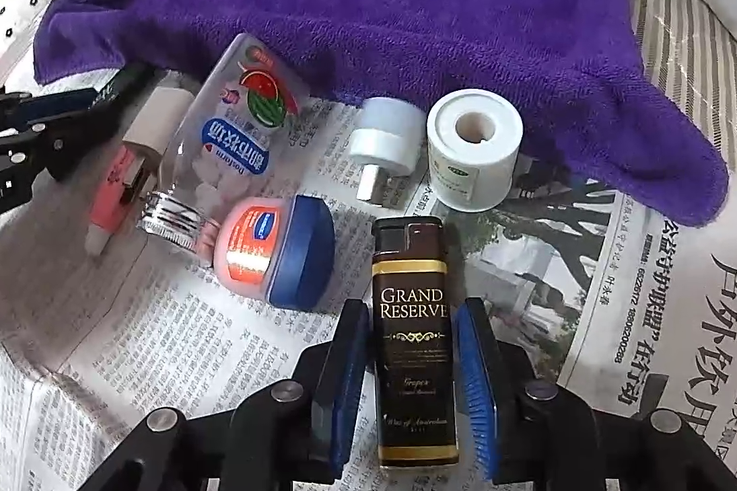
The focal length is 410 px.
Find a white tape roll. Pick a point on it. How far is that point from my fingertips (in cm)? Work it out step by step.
Where the fingertips would meet: pixel (416, 321), depth ≈ 12.9 cm
White tape roll: pixel (473, 130), depth ≈ 12.5 cm
Ahead = object depth - fingertip depth = 12.5 - 12.9 = -0.4 cm
Right of the fingertips ≈ 1.7 cm
Down from the fingertips ≈ -6.0 cm
Distance = √(ahead² + right² + down²) = √((-0.4)² + 1.7² + (-6.0)²) = 6.2 cm
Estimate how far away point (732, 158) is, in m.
0.145
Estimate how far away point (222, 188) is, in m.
0.125
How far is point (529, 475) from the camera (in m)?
0.060
